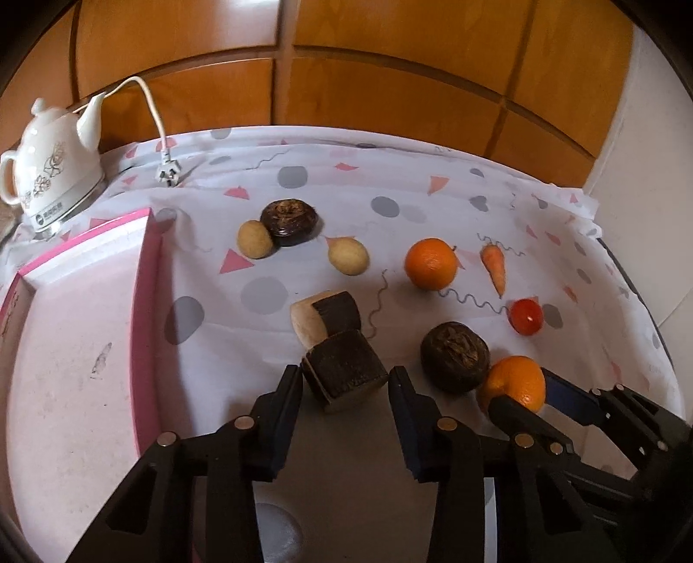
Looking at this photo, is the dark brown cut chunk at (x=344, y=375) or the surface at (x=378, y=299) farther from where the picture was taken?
the surface at (x=378, y=299)
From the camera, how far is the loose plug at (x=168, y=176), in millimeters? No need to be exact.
roughly 234 millimeters
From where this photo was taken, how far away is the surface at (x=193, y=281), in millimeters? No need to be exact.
roughly 153 millimeters
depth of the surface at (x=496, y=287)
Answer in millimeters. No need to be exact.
roughly 209 millimeters
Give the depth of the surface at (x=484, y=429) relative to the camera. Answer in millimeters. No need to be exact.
roughly 126 millimeters
